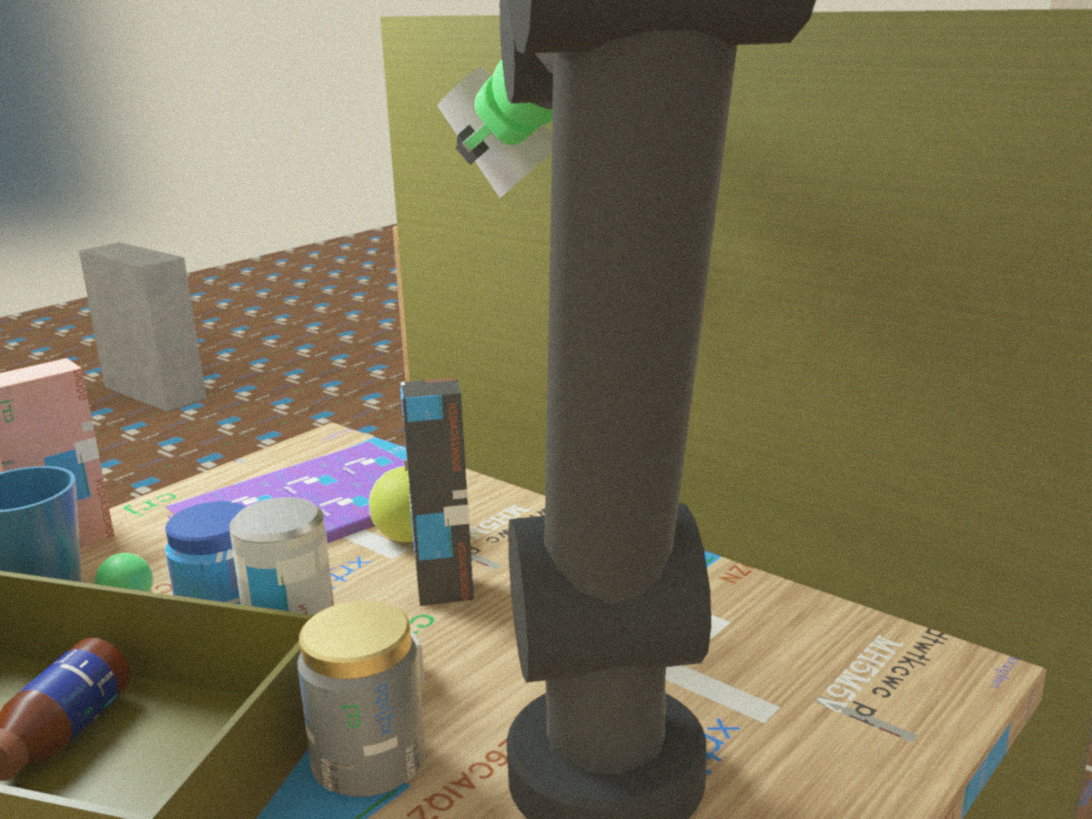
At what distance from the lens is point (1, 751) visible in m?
0.674

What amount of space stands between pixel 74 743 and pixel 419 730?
243mm

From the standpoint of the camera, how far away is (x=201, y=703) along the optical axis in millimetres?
767

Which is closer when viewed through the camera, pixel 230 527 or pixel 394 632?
pixel 394 632

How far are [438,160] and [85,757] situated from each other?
29.09 inches

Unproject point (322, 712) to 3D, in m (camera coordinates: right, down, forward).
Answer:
(-0.135, 0.183, 0.653)

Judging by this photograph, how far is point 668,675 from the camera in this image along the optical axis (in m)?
0.786

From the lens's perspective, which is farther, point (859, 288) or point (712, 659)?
point (859, 288)

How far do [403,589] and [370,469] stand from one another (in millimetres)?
229

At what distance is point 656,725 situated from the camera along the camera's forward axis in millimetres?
645

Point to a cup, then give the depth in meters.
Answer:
(41, 524), 0.845 meters

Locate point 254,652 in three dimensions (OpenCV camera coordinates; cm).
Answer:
(-20.4, 17.0, 75.8)

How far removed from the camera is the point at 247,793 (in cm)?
65.0

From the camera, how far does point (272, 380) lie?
13.661ft

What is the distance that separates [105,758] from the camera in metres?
0.715

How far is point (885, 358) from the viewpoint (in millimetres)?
937

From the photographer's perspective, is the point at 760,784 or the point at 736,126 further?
the point at 736,126

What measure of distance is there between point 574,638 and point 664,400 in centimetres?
15.8

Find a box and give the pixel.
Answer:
(438, 490)
